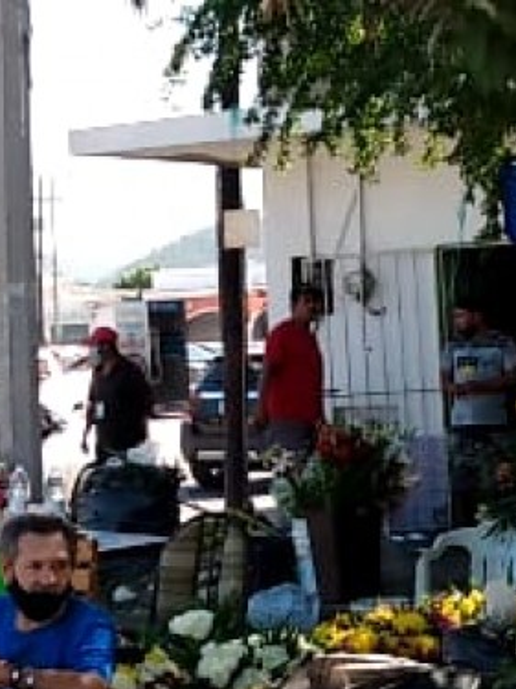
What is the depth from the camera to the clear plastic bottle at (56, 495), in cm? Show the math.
Opposite edges: (52, 469), (57, 514)
True span across the view ~ 25.0 cm
Span in the image = sqrt((57 - 52)**2 + (514 - 469)**2) = 45 px
Focal length ~ 1940 px
Distance = focal length * true span / span in the image = 1940 * 25.0 / 45 = 1077.8 cm
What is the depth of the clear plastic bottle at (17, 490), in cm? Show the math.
Opposite edges: (21, 465), (17, 515)
True span across the view ~ 22.6 cm
Span in the image = sqrt((21 - 17)**2 + (515 - 465)**2) = 50 px
Distance = focal length * true span / span in the image = 1940 * 22.6 / 50 = 876.9 cm
